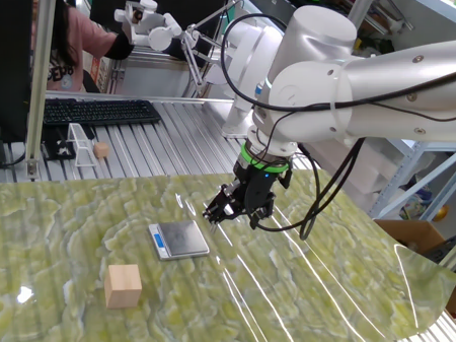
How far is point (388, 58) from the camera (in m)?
0.477
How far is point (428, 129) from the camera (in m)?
0.448
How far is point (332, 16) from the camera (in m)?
0.628
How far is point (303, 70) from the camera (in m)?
0.540
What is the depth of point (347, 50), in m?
0.605
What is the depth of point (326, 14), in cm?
62.9
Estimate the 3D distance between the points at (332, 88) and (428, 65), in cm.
10.2
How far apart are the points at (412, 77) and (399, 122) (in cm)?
4.6
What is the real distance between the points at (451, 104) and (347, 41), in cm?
23.4
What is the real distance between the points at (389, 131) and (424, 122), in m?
0.042
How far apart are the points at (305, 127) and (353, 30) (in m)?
0.190
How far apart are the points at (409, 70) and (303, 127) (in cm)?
13.8
